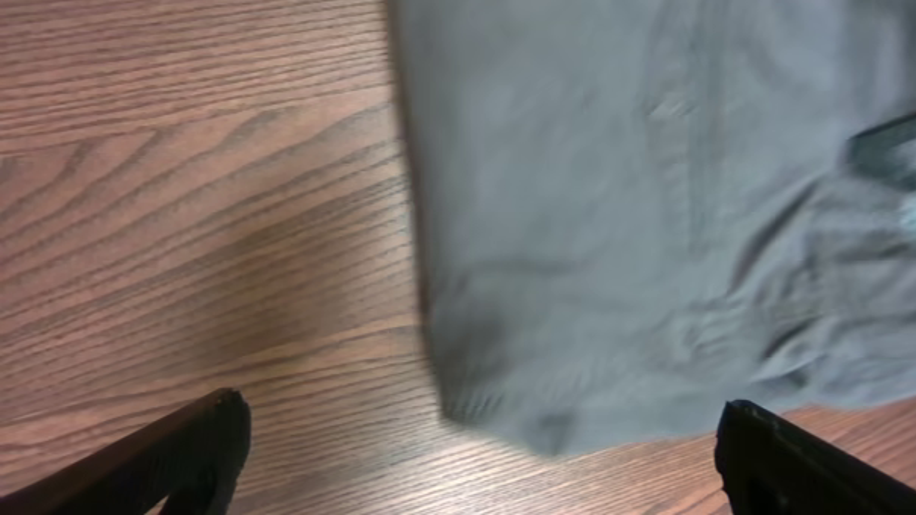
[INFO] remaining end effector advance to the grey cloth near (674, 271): 18.8 cm
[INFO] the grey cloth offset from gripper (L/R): right: 11.4 cm
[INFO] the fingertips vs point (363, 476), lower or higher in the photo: higher
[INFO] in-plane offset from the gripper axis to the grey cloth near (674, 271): right: 11.4 cm and down: 7.3 cm
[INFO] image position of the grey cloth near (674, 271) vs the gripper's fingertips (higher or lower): higher
